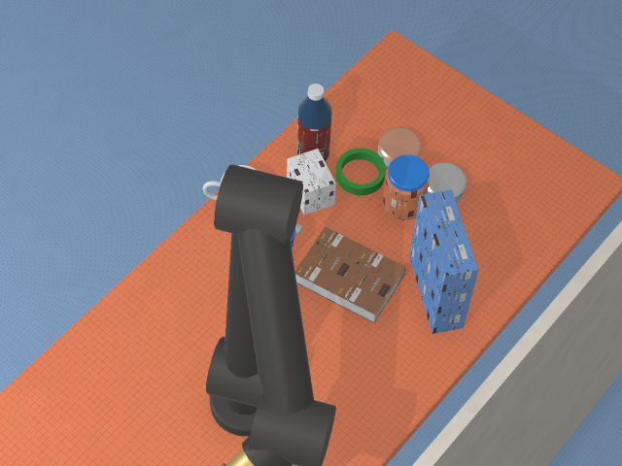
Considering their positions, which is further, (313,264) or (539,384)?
(313,264)

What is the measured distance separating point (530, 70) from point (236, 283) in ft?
6.19

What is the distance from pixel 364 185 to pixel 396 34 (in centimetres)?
41.6

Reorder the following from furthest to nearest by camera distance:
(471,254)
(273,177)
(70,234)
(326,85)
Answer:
(326,85) > (70,234) > (471,254) > (273,177)

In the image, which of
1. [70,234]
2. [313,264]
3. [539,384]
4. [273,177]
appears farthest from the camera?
[70,234]

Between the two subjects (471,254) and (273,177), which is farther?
(471,254)

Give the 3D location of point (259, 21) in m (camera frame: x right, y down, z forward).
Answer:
(-0.149, -0.615, 3.666)

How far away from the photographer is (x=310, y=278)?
2340 millimetres

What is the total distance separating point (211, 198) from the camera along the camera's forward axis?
244.1 centimetres

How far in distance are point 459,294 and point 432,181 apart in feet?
1.07

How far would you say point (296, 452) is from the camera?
184.3 centimetres

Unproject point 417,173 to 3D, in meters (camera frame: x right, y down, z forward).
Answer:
(0.200, -0.113, 2.371)

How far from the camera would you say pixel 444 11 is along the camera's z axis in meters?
3.70

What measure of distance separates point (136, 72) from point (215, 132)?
0.31 meters

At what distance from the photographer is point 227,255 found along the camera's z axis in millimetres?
2401

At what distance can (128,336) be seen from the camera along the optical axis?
230.6cm

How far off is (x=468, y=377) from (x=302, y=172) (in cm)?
91.0

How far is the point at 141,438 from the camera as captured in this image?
7.223ft

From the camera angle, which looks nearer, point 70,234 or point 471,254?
point 471,254

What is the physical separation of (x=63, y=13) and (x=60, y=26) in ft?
0.17

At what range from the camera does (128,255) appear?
3.24 m

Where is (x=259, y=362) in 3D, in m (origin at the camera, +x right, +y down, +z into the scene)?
(-0.077, 0.192, 1.865)

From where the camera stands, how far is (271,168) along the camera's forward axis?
250.9 centimetres
